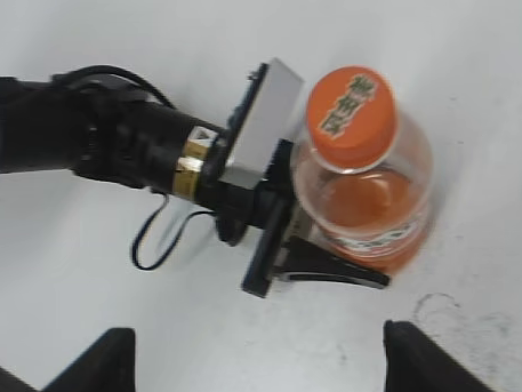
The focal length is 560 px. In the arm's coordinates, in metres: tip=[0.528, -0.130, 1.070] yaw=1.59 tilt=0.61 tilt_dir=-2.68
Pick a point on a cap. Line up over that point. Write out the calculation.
Cap: at (353, 111)
Where the gripper would land: (371, 332)
Gap right in the image ≈ 0.015 m, ignoring height (the point only appears left of the landing spot because of the viewpoint)
Gap up in the image ≈ 0.076 m
Image right, in the arm's axes = (cos(yaw), sin(yaw)) = (cos(1.59), sin(1.59)) = (-0.019, 1.000)
Image up, in the arm's axes = (-sin(yaw), cos(yaw)) = (-1.000, -0.019)
Move = gap right × image right + gap up × image up = 0.015 × (-0.019, 1.000) + 0.076 × (-1.000, -0.019) = (-0.076, 0.014) m
Target = tip + move = (0.528, -0.130) + (-0.076, 0.014) = (0.452, -0.116) m
Distance to move = √((-0.076)² + 0.014²) = 0.077 m
Already lined up (within 0.02 m)? 0.077 ≥ 0.02, so no
